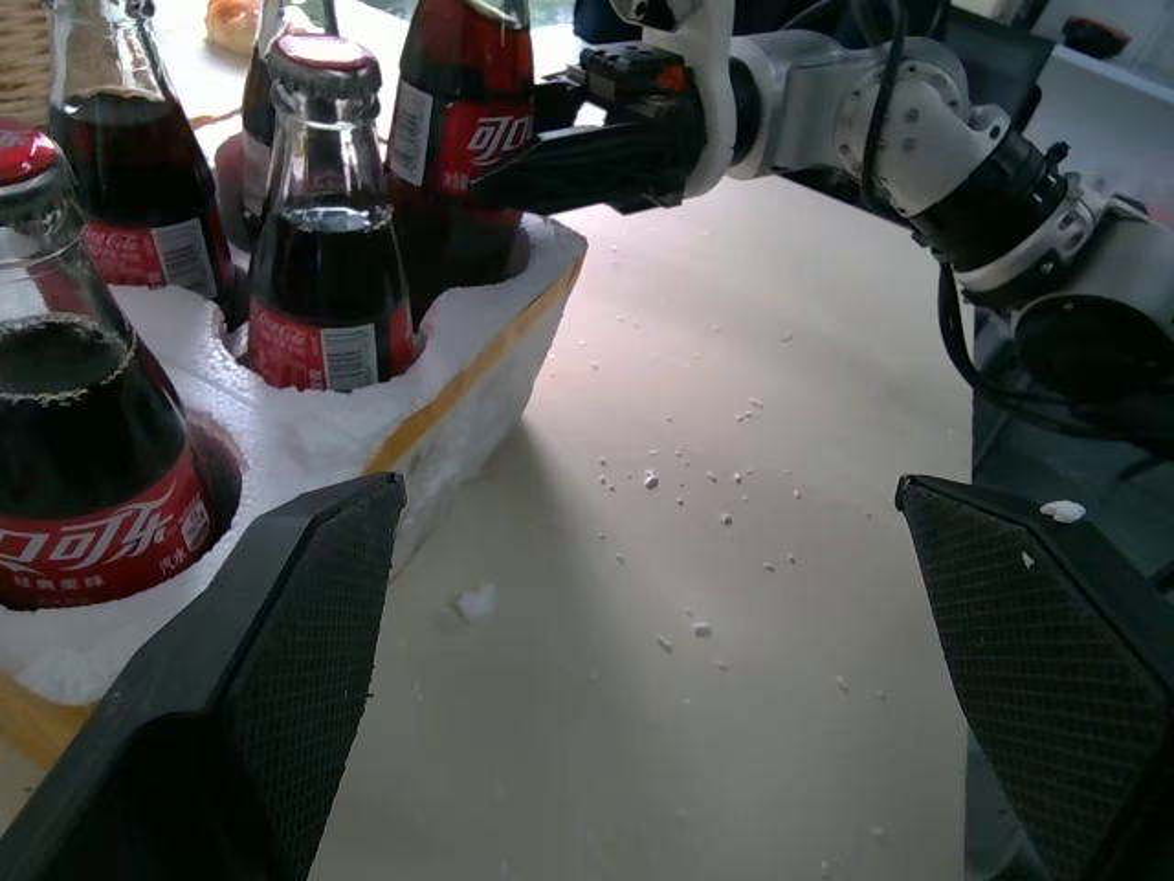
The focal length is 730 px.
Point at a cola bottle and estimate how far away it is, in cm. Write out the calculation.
Position in the image: (327, 292)
Edge pixels: (329, 388), (337, 37)
Apparent size = sqrt((337 - 329)**2 + (388 - 37)**2) = 351 px
Real size ~ 9.7 cm
Depth = focal length * real size / apparent size = 730 * 9.7 / 351 = 20.2 cm
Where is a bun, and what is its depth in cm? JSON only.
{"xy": [239, 28], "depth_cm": 55.1}
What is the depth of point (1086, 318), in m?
0.313
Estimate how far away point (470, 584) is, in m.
0.292
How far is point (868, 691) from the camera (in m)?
0.301
